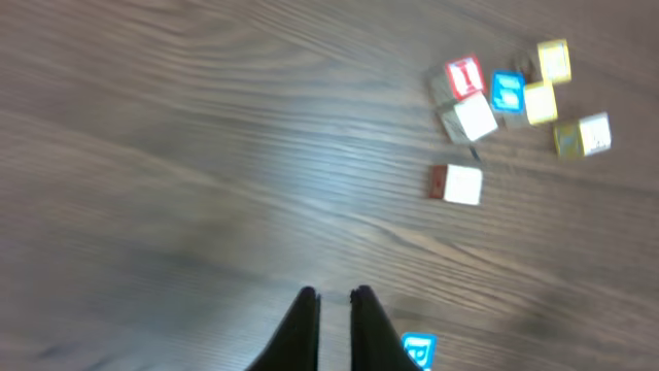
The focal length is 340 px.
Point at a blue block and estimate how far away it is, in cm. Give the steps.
Pixel: (509, 82)
Endpoints: (507, 111), (508, 71)
Span in pixels = √((508 − 507)² + (111 − 71)²) = 40 px
Real span ≈ 3.3 cm
Depth = focal length × real span / span in pixels = 340 × 3.3 / 40 = 28.1 cm
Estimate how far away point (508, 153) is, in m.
0.32
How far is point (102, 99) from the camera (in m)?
0.25
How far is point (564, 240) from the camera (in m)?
0.33
